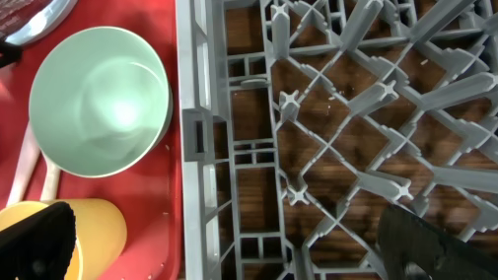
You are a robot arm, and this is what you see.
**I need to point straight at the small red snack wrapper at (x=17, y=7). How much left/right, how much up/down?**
Left by 7.5 in, up by 1.2 in.

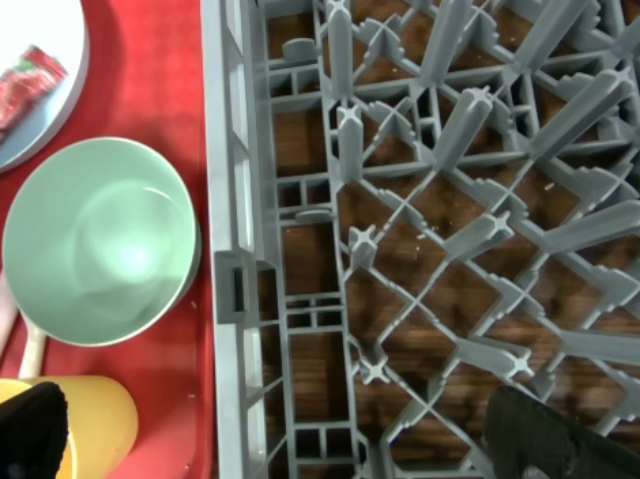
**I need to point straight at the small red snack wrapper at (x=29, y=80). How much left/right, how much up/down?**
Left by 6.9 in, up by 1.9 in.

